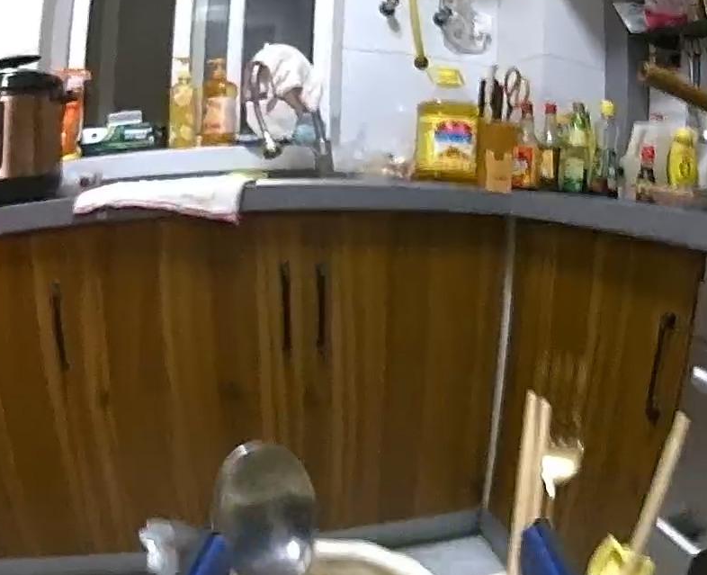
the metal spoon at <269, 522> z distance from camera - 166 millimetres.
the gold fork at <559, 463> depth (from camera) - 234 millimetres.
distance from camera to the spot at pixel <348, 76> - 1469 millimetres.
the spot at pixel <312, 570> z-depth - 182 millimetres.
